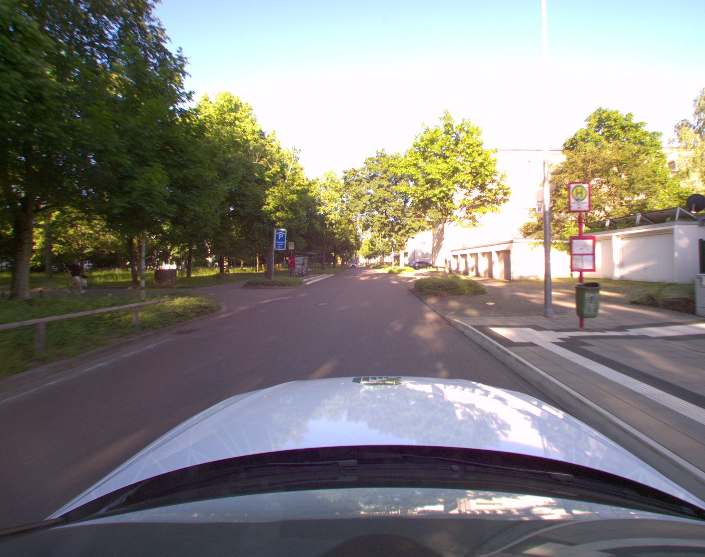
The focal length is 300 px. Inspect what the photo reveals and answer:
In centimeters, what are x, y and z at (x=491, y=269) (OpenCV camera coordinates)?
(1038, -69, 2155)

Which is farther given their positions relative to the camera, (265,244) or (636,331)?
(265,244)

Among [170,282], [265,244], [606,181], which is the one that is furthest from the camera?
[265,244]

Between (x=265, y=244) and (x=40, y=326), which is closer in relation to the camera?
(x=40, y=326)

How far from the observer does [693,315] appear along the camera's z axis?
6.40 m

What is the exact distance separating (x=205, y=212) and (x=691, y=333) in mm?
12043

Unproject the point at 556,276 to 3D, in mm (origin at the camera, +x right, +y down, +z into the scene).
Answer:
(12390, -136, 17382)

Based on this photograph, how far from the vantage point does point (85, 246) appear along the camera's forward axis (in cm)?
3881

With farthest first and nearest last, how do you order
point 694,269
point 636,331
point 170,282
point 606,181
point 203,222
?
point 606,181, point 170,282, point 694,269, point 203,222, point 636,331

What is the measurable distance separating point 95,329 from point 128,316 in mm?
808

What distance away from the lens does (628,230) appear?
13288 mm

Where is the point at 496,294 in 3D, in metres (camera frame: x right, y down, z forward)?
(6.11, 0.66, 12.32)

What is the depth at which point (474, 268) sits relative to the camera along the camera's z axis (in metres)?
25.3

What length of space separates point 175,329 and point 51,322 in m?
2.23

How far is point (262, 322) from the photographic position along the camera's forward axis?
9034 millimetres

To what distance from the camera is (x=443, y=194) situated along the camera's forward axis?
12411mm

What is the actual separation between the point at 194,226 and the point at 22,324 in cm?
477

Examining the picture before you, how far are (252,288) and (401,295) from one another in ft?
31.2

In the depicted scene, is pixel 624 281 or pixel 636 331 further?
pixel 624 281

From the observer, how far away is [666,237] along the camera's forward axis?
38.6 feet

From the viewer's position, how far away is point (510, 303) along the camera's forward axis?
32.8 ft

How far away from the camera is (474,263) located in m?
25.4

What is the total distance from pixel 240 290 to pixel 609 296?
57.5ft
